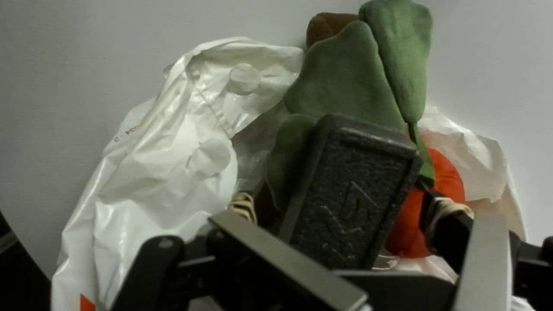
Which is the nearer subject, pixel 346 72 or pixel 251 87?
pixel 346 72

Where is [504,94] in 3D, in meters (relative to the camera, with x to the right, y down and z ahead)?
(0.174, -0.048, 0.244)

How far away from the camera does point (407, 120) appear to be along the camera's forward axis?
19.3 cm

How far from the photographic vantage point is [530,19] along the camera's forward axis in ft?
0.729

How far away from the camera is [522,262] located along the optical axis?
0.302ft

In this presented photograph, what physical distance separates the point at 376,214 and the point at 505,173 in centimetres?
15.9

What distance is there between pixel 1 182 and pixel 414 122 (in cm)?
41.2

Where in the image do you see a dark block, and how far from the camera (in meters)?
(354,194), 0.152 meters

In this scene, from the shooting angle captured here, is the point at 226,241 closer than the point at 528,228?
Yes

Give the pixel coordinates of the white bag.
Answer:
(164, 172)

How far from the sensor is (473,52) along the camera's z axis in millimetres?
235

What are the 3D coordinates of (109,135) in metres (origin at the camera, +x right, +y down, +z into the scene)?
(-0.158, -0.020, 0.299)

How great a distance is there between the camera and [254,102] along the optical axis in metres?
0.212

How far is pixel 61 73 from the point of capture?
0.279 meters

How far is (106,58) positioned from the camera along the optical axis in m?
0.269

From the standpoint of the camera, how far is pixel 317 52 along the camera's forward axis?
0.577 ft

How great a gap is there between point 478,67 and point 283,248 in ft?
0.748

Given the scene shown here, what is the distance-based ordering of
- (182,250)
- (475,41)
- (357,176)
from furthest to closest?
(475,41) > (357,176) > (182,250)

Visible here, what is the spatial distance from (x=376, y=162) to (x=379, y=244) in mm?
44
